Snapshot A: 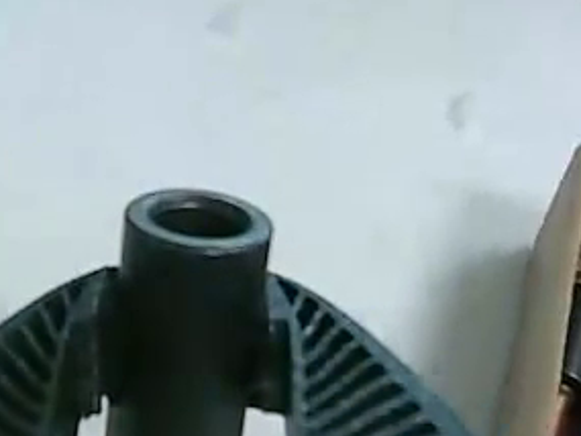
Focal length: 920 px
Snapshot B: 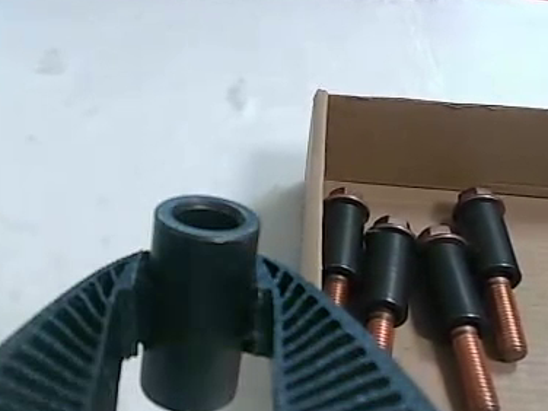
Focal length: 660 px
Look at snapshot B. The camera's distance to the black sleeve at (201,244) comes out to 4.7 inches.
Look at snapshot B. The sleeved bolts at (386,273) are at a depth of 9.7 inches.
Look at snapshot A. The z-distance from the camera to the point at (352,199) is 13.4 inches.
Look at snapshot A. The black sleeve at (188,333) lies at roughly 4.9 inches from the camera.
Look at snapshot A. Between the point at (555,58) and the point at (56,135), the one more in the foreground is the point at (56,135).
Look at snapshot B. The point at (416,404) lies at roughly 3.7 inches from the camera.
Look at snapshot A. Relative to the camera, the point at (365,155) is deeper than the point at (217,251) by 9.3 inches.
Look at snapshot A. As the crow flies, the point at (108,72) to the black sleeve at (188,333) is 10.7 inches.
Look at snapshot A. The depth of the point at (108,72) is 14.9 inches.
